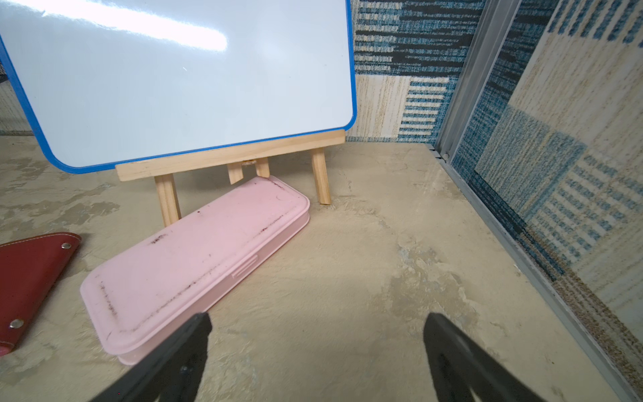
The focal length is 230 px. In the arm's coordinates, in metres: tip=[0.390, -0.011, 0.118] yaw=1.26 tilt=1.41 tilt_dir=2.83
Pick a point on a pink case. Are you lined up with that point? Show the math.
Pink case: pixel (166, 279)
Where the gripper would land, going straight down: below the image
Offset right in the image ~ -0.125 m
Offset up in the image ~ 0.066 m
Image right, in the arm's axes = (cos(yaw), sin(yaw)) = (cos(1.26), sin(1.26)) = (0.306, 0.952)
Image up, in the arm's axes = (-sin(yaw), cos(yaw)) = (-0.952, 0.306)
Move = offset right * image right + offset up * image up = -0.125 * (0.306, 0.952) + 0.066 * (-0.952, 0.306) = (-0.101, -0.099) m
Target = tip + move = (0.390, -0.011) + (-0.101, -0.099) = (0.289, -0.110) m
Length of the move = sqrt((-0.101)**2 + (-0.099)**2) = 0.141 m
Lined up (within 0.02 m)? 0.141 >= 0.02, so no
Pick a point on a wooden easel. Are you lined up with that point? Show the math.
Wooden easel: pixel (251, 154)
Where the gripper would land, going straight down: below the image
Offset right in the image ~ -0.072 m
Offset up in the image ~ 0.168 m
Image right, in the arm's axes = (cos(yaw), sin(yaw)) = (cos(1.26), sin(1.26)) = (0.306, 0.952)
Image up, in the arm's axes = (-sin(yaw), cos(yaw)) = (-0.952, 0.306)
Move = offset right * image right + offset up * image up = -0.072 * (0.306, 0.952) + 0.168 * (-0.952, 0.306) = (-0.182, -0.017) m
Target = tip + move = (0.390, -0.011) + (-0.182, -0.017) = (0.208, -0.028) m
Length of the move = sqrt((-0.182)**2 + (-0.017)**2) = 0.183 m
Lined up (within 0.02 m)? 0.183 >= 0.02, so no
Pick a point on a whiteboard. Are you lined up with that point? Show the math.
Whiteboard: pixel (139, 80)
Where the gripper would land, going straight down: below the image
Offset right in the image ~ -0.164 m
Offset up in the image ~ 0.170 m
Image right, in the arm's axes = (cos(yaw), sin(yaw)) = (cos(1.26), sin(1.26)) = (0.306, 0.952)
Image up, in the arm's axes = (-sin(yaw), cos(yaw)) = (-0.952, 0.306)
Move = offset right * image right + offset up * image up = -0.164 * (0.306, 0.952) + 0.170 * (-0.952, 0.306) = (-0.212, -0.104) m
Target = tip + move = (0.390, -0.011) + (-0.212, -0.104) = (0.178, -0.115) m
Length of the move = sqrt((-0.212)**2 + (-0.104)**2) = 0.236 m
Lined up (within 0.02 m)? 0.236 >= 0.02, so no
